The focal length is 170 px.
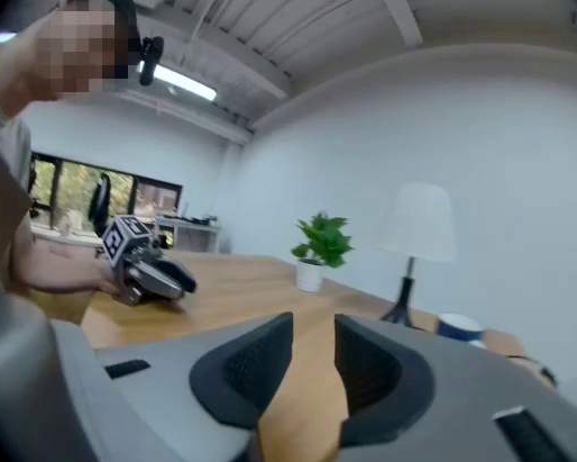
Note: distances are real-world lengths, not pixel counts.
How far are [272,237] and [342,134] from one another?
1300 mm

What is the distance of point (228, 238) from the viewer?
9.271 feet

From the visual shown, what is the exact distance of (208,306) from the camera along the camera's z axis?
13.50 inches

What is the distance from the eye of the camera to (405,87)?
94.7 cm

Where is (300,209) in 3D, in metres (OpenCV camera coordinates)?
(0.114, -0.210, 1.651)

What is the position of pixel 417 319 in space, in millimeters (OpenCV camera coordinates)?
(377, 270, 387)

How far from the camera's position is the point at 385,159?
3.495 feet

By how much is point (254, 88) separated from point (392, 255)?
293.9 centimetres

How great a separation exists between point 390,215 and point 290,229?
54.12 inches

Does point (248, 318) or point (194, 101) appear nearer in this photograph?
point (248, 318)

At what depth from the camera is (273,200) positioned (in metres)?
2.003

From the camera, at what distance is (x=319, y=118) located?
162.8 cm

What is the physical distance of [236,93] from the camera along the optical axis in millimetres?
2348

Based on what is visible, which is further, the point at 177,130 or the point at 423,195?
the point at 177,130

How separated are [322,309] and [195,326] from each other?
31.0cm

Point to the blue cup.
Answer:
[458,327]

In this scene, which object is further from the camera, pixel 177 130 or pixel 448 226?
pixel 177 130

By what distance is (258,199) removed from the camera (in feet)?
7.426
